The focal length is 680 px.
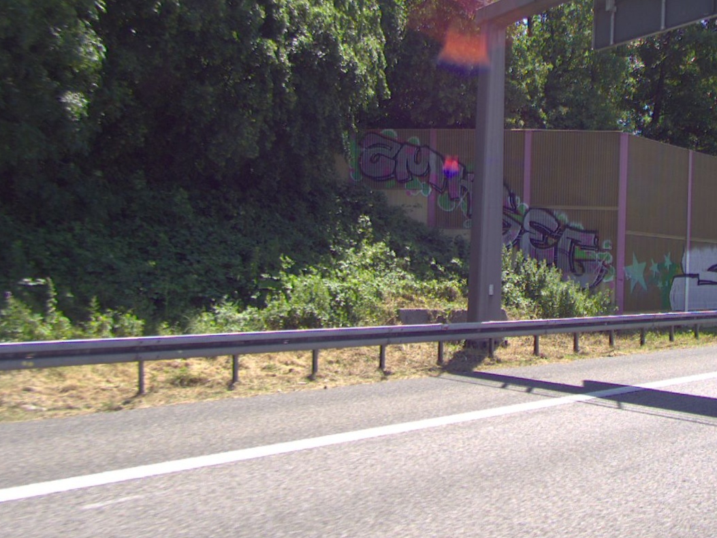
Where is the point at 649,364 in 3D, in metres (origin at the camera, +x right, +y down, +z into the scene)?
(5.25, 1.65, 11.65)

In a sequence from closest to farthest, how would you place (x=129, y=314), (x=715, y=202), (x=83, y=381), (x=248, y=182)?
(x=83, y=381)
(x=129, y=314)
(x=248, y=182)
(x=715, y=202)

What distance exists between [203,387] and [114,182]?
7.78m

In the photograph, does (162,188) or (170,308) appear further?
(162,188)

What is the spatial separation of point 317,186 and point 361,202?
49.8 inches

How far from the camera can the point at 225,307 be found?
12.2m

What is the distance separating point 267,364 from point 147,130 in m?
6.77

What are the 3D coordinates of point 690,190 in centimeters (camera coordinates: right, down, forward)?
(1151, -265, 2240)

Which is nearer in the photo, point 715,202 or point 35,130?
point 35,130

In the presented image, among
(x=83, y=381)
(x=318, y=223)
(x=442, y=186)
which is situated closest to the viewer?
(x=83, y=381)

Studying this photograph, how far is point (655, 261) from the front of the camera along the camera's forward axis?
69.8 feet

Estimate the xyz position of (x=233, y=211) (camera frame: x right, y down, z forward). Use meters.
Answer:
(-2.85, -1.29, 16.19)

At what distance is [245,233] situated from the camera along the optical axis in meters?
15.7

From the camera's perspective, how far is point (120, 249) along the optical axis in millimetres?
13172

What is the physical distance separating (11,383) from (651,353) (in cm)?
1147

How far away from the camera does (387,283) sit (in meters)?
15.2

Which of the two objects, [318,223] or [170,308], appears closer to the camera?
[170,308]

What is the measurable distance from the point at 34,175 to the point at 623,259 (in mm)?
15848

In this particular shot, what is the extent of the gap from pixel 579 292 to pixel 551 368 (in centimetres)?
623

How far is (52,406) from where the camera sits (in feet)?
27.8

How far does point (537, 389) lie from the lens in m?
8.99

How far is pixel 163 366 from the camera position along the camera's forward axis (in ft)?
34.6

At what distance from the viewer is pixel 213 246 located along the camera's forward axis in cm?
1410
